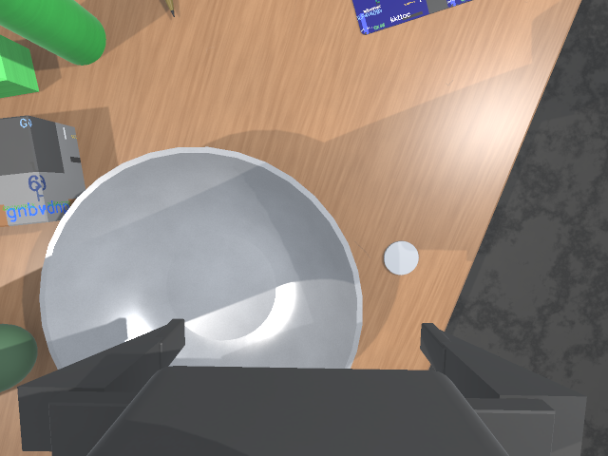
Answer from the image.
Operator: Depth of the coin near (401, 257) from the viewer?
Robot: About 0.229 meters from the camera.
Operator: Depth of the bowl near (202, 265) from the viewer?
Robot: About 0.229 meters from the camera.
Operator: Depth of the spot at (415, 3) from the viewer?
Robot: About 0.212 meters from the camera.
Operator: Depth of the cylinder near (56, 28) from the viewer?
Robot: About 0.180 meters from the camera.
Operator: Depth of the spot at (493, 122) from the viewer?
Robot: About 0.220 meters from the camera.
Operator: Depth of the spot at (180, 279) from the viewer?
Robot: About 0.231 meters from the camera.
